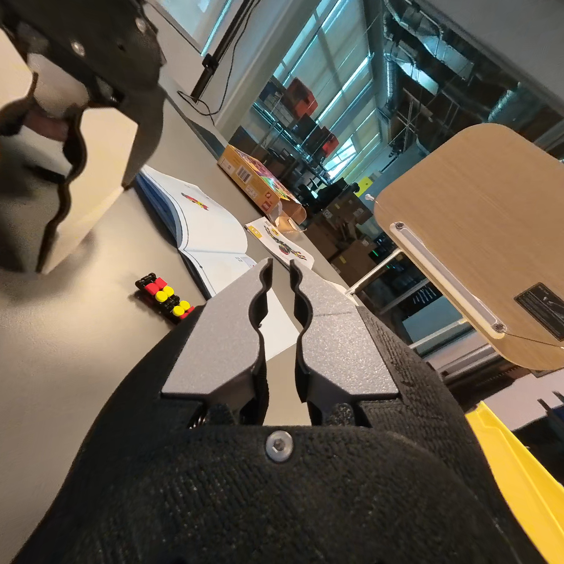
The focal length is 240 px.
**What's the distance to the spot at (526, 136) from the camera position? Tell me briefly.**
Approximately 3.07 meters.

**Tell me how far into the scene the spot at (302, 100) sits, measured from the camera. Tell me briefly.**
The camera is 3.57 meters from the spot at (302, 100).

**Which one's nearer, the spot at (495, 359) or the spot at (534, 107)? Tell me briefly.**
I'd say the spot at (495, 359).

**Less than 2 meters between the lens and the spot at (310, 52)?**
no

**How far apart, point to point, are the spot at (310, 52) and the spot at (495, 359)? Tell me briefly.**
About 4.73 meters, straight-line.

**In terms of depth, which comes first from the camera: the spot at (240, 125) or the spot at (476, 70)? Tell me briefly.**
The spot at (476, 70), by the look of it.

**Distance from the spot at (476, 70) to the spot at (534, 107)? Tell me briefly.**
0.78 meters

